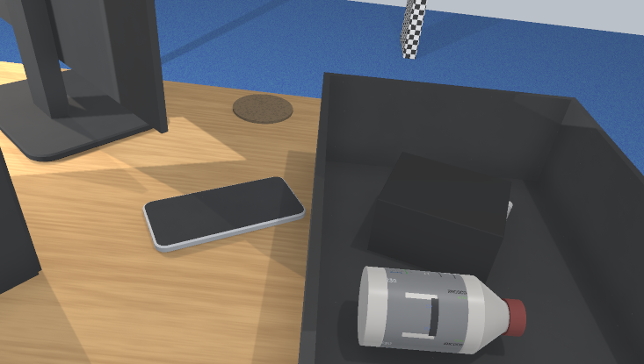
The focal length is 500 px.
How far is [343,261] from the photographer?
492mm

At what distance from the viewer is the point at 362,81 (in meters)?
0.576

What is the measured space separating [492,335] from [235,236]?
26.5 centimetres

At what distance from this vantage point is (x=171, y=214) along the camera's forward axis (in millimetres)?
520

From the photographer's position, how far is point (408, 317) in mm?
376

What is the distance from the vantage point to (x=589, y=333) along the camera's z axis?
1.453ft

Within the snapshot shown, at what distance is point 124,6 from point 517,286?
45.7 centimetres

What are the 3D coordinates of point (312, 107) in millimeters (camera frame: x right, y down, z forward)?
(-15, -115, 768)

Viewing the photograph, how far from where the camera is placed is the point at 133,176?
0.582 m

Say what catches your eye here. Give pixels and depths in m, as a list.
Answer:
- monitor (92, 46): 0.542 m
- coaster (263, 109): 0.740 m
- bottle (432, 311): 0.377 m
- phone (220, 213): 0.528 m

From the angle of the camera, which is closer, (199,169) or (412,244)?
(412,244)

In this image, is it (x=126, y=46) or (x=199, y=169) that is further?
(x=199, y=169)

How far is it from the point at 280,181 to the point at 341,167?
0.088 m

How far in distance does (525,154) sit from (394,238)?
248 mm

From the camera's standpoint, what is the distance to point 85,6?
0.518 metres

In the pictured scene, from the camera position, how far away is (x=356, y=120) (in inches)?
23.85

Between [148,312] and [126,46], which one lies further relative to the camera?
[126,46]

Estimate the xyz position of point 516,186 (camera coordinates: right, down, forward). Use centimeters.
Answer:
(24.9, 0.6, 63.2)
